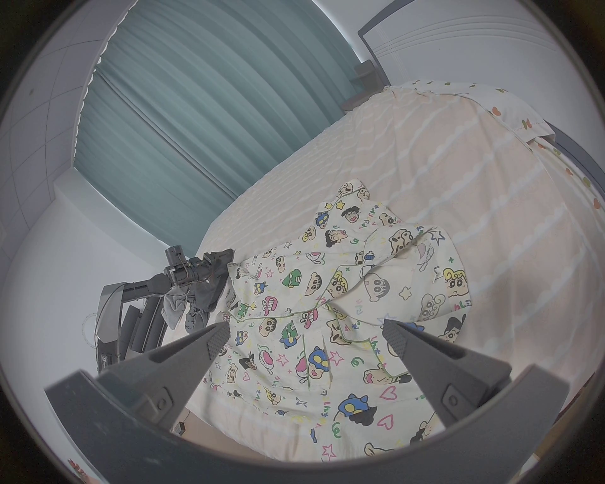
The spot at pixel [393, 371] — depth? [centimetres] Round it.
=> Somewhere near 16 cm.
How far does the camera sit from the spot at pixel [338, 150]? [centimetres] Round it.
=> It's about 63 cm away.
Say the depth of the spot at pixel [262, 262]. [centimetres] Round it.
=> 48 cm or so.
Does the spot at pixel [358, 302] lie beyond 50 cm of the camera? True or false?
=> false
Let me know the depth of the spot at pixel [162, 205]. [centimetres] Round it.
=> Approximately 169 cm.
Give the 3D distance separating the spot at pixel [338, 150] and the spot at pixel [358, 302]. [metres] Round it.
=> They're about 0.62 m apart.
